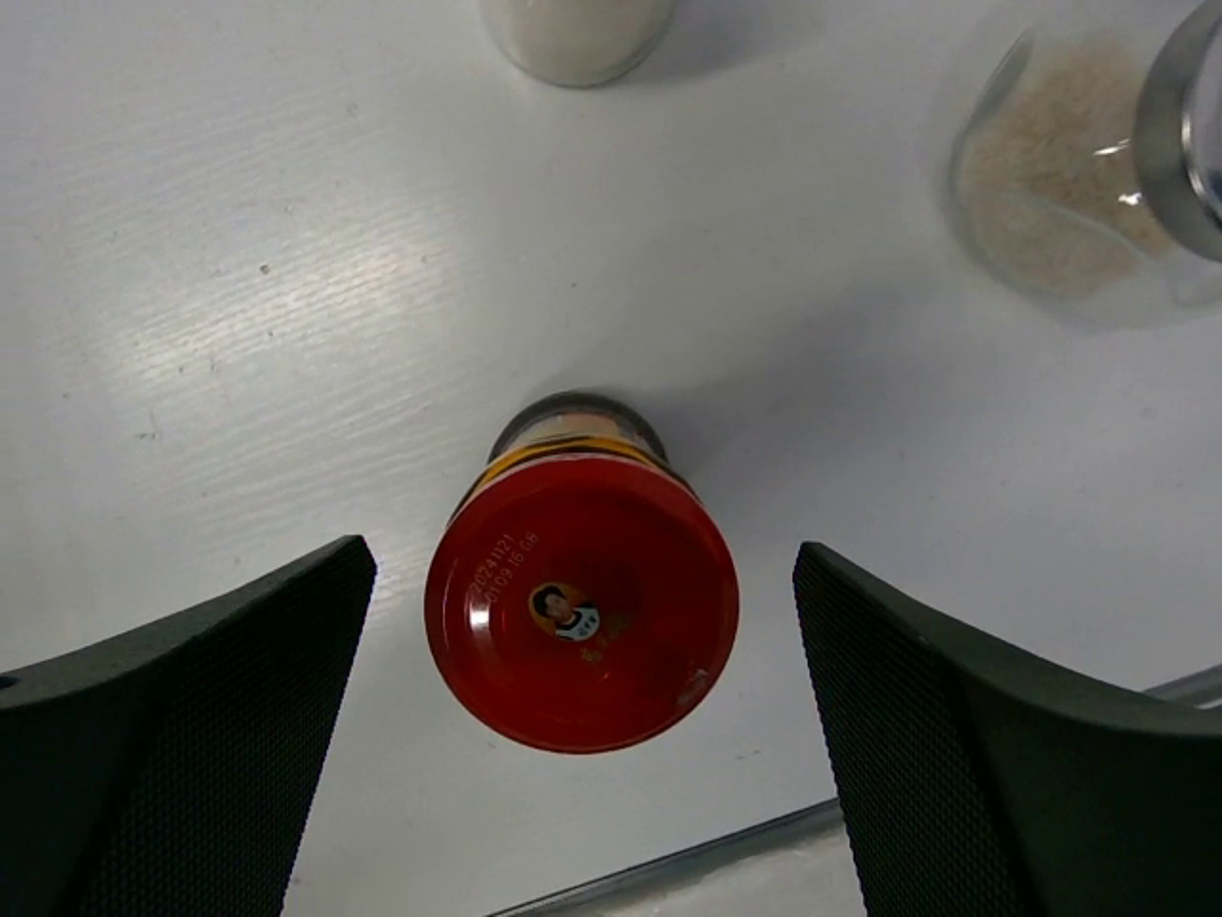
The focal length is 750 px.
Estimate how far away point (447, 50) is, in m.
0.251
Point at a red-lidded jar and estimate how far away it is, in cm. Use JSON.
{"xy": [583, 591], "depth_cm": 14.7}
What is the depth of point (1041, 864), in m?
0.065
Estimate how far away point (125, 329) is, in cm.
26.5
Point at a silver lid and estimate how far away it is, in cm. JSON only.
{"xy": [1177, 134], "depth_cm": 17.0}
